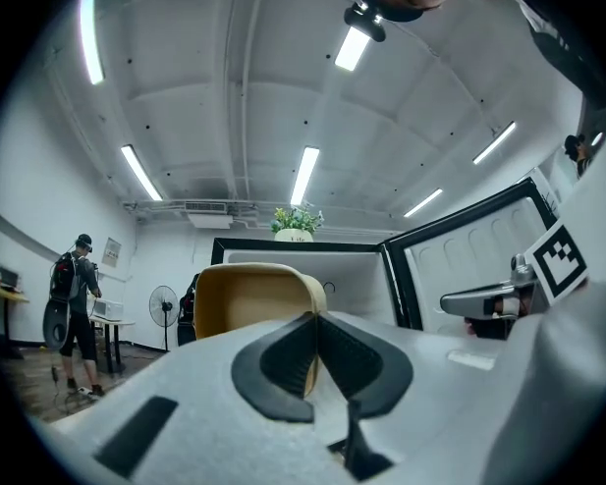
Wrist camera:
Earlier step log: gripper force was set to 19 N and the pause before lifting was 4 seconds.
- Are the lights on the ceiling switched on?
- Yes, the ceiling lights are on.
- Find the depth of the container at x=250, y=298. Reply in plain English.
- Close to 0.15m.
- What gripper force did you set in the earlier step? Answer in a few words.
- 19 N
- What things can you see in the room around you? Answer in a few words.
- Person, fan, potted plant, tan container, ceiling lights, tables
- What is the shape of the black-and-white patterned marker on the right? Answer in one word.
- Square
